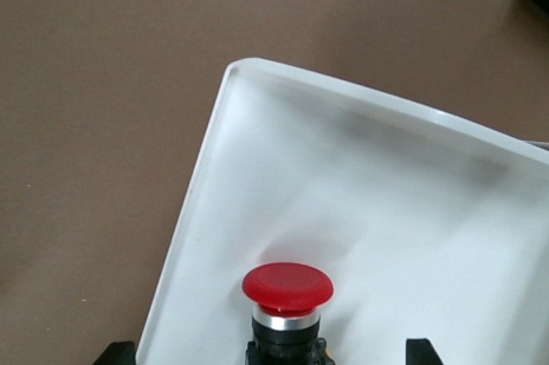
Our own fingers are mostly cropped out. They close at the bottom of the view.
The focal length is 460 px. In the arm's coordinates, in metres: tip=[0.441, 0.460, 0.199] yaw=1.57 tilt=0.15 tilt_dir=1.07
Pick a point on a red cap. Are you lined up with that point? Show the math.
Red cap: at (289, 288)
Where the gripper would land: (266, 319)
Error right in the image ≈ 0.010 m
Error up in the image ≈ 0.011 m
Image right, in the arm's axes = (cos(yaw), sin(yaw)) = (cos(1.57), sin(1.57)) = (0.001, 1.000)
Image up, in the arm's axes = (-sin(yaw), cos(yaw)) = (-1.000, 0.001)
Move = error right · image right + error up · image up = 0.010 · (0.001, 1.000) + 0.011 · (-1.000, 0.001) = (-0.011, 0.010) m
Goal = tip + move = (0.441, 0.460) + (-0.011, 0.010) = (0.430, 0.470) m
Distance to move = √((-0.011)² + 0.010²) = 0.015 m
Lined up (within 0.02 m)? 0.015 < 0.02, so yes
